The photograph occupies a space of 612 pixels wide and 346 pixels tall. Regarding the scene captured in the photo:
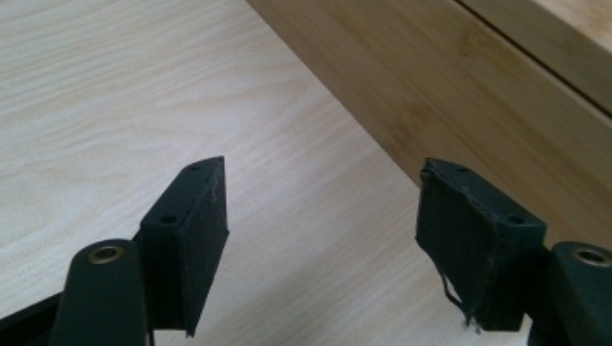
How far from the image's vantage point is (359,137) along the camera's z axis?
0.573 ft

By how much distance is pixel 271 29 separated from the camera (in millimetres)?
206

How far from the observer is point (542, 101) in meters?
0.103

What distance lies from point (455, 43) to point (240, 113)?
9.6 cm

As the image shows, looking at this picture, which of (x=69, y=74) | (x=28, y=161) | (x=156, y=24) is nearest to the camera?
(x=28, y=161)

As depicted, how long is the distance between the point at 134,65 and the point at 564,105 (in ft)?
0.579

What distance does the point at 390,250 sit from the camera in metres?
0.148

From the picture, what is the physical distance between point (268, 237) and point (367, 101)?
7.4cm

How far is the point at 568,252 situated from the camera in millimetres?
66

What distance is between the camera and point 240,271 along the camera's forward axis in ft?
0.448

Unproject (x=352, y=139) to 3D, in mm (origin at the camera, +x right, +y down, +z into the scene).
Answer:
(21, -16, 173)

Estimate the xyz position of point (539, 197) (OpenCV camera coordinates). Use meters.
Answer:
(0.072, 0.008, 0.118)

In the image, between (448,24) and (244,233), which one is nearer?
(448,24)

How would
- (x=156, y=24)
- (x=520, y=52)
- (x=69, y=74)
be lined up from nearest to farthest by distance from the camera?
1. (x=520, y=52)
2. (x=69, y=74)
3. (x=156, y=24)

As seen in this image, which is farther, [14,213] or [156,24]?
[156,24]

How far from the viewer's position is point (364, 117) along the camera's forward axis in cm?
17.3

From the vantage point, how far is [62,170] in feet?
0.485

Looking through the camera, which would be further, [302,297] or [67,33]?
[67,33]

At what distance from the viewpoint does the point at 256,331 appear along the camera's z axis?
5.01 inches

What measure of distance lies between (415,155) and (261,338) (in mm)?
93

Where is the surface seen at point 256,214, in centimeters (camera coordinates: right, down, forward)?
(-2.0, 1.7, 14.8)

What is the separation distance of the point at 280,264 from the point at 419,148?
72 millimetres

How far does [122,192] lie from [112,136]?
29 mm
